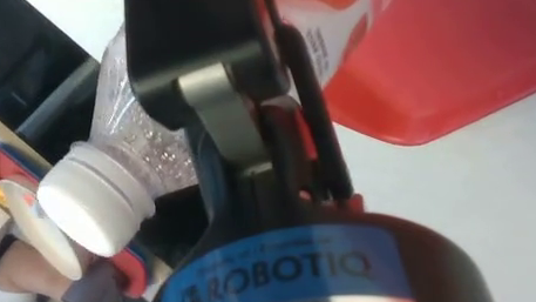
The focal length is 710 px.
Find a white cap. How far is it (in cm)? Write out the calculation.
Location: (90, 194)
Edges: (56, 165), (133, 235)
Apparent size = sqrt((133 - 56)^2 + (235 - 165)^2) = 104 px
Physical size: about 3.2 cm
Distance from the camera = focal length * physical size / apparent size = 710 * 3.2 / 104 = 21.8 cm
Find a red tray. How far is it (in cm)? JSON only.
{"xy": [455, 52], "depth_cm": 38.3}
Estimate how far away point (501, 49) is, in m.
0.363
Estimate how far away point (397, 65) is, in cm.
41.7
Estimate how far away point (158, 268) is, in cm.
125.9
